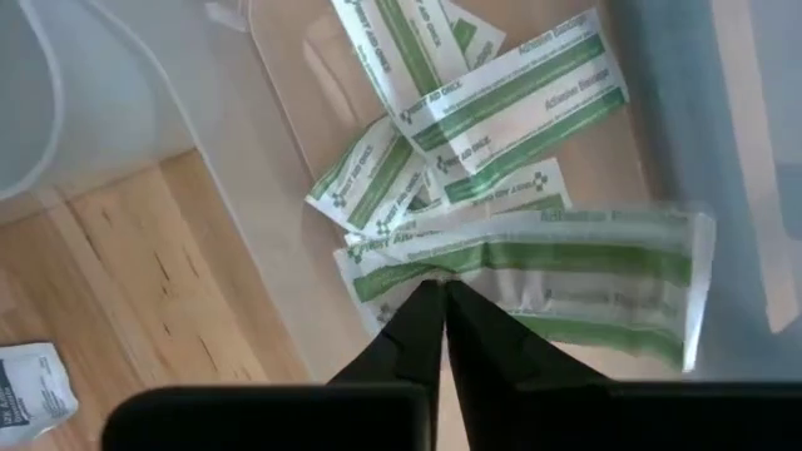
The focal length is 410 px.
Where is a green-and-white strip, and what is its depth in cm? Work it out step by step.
Location: (503, 113)
Edge pixels: (428, 161), (607, 50)
Apparent size = √((607 − 428)² + (161 − 50)²) = 211 px
Actual size ≈ 7.4 cm
Depth = focal length × actual size ÷ apparent size = 410 × 7.4 ÷ 211 = 14.4 cm
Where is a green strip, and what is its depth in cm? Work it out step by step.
Location: (449, 127)
Edge pixels: (420, 144), (600, 40)
Apparent size = √((600 − 420)² + (144 − 40)²) = 208 px
Actual size ≈ 7.3 cm
Depth = focal length × actual size ÷ apparent size = 410 × 7.3 ÷ 208 = 14.4 cm
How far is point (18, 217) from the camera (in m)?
0.17
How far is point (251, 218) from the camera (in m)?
0.17
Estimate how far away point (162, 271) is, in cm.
17.7
